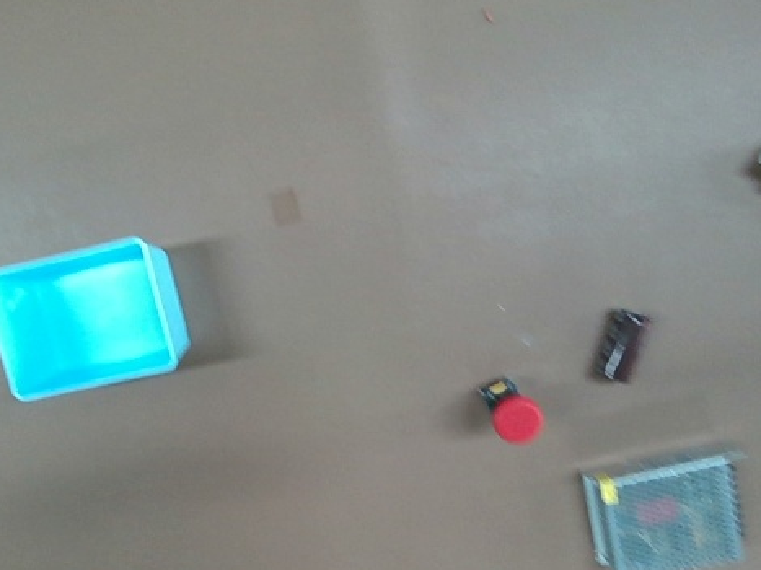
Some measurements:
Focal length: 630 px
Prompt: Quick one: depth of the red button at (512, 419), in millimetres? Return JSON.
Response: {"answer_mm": 503}

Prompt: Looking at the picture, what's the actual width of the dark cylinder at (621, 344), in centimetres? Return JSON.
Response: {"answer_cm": 3.7}

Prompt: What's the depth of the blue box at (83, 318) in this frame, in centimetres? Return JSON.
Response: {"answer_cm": 58.5}

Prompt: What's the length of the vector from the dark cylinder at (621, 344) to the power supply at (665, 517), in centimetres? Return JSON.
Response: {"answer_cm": 15.8}

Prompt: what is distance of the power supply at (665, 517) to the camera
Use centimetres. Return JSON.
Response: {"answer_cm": 55.1}

